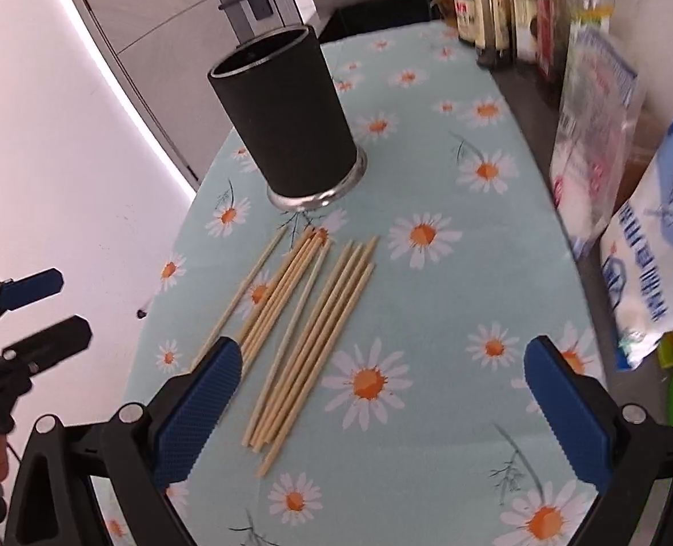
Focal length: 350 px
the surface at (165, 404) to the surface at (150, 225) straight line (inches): 69.3
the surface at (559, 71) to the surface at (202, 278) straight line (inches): 18.1
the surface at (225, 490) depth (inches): 8.9
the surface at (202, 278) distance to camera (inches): 14.2
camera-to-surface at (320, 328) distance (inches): 10.9
